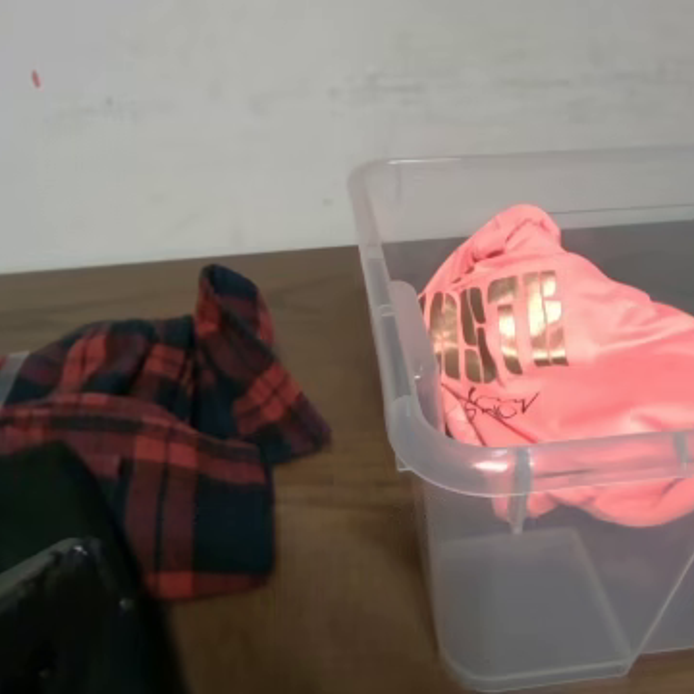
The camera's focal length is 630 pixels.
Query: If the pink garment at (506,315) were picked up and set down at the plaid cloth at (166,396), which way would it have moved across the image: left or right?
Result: left
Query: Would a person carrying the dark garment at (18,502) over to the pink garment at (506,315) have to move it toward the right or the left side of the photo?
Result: right
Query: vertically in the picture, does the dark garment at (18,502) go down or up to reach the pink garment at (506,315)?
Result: up
